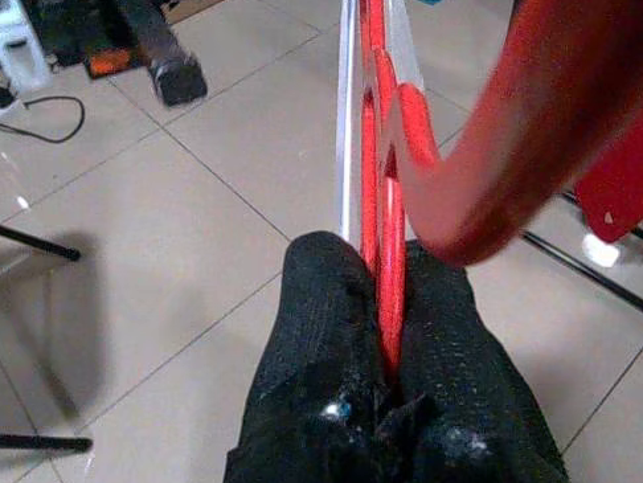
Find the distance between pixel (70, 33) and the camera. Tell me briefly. Along the camera's viewing axis, pixel (70, 33) is 15.0 cm out.
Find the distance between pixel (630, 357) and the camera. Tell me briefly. Along the camera's viewing axis, pixel (630, 357) is 86.2 cm out.
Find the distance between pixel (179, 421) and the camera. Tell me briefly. Along the camera's viewing axis, pixel (179, 421) is 88.4 cm out.
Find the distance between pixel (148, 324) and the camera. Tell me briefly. Along the camera's viewing axis, pixel (148, 324) is 99.1 cm out.
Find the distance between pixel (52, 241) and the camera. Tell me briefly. Along the camera's viewing axis, pixel (52, 241) is 114.4 cm out.
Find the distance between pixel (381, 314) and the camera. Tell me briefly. Along the camera's viewing axis, pixel (381, 314) is 7.2 cm out.
